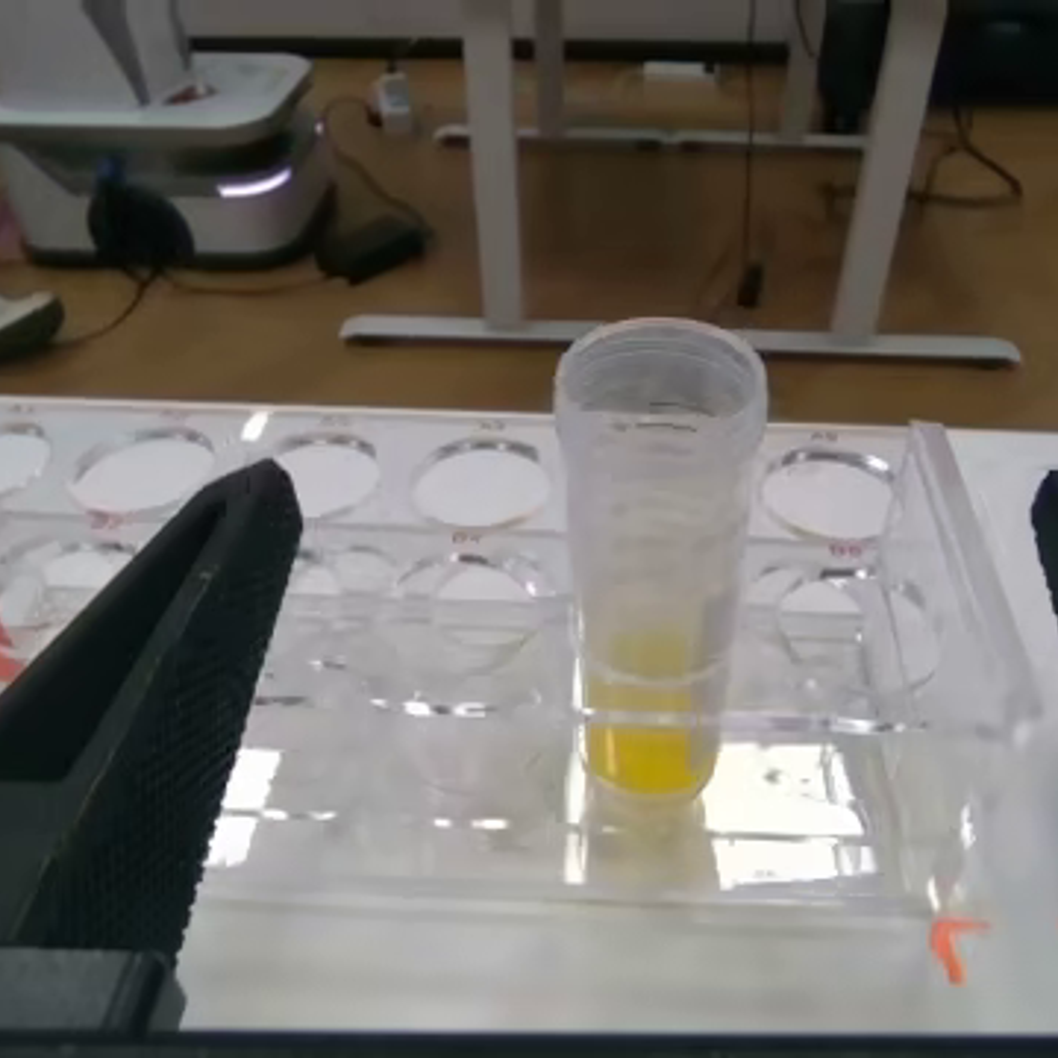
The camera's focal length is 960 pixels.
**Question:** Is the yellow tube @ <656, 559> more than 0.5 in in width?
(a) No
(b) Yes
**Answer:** b

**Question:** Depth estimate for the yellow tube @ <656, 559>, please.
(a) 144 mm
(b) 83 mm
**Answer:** a

